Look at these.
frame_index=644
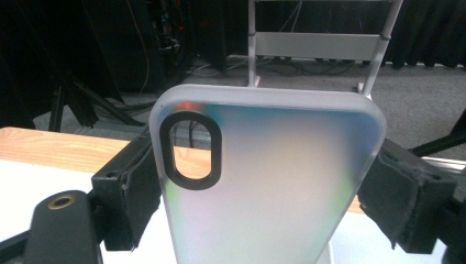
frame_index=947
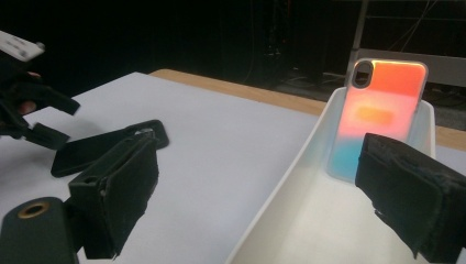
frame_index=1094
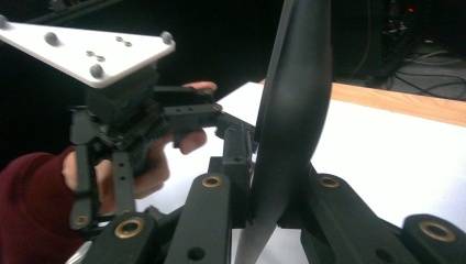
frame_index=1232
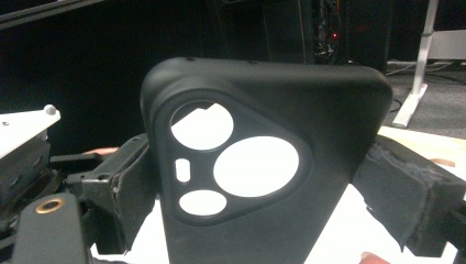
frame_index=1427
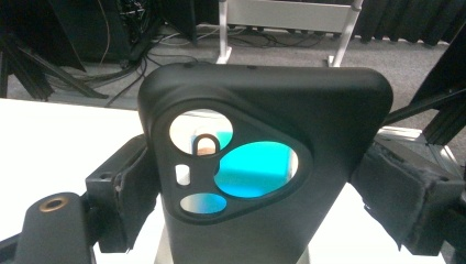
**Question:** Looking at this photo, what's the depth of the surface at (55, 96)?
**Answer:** 139.7 cm

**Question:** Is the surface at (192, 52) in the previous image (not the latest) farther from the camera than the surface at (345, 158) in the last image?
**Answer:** yep

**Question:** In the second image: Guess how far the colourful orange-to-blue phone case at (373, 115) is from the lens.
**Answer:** 28.0 cm

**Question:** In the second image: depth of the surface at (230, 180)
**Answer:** 30.7 cm

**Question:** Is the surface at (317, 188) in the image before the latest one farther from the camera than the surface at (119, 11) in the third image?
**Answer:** nope

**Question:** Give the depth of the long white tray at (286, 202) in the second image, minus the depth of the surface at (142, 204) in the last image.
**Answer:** 12.0 cm

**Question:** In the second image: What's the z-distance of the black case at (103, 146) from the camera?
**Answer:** 37.2 cm

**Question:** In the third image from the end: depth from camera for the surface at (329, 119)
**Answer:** 44.9 cm

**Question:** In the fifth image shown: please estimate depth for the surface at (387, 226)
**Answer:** 7.7 cm

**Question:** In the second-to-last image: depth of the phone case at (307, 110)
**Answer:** 7.1 cm

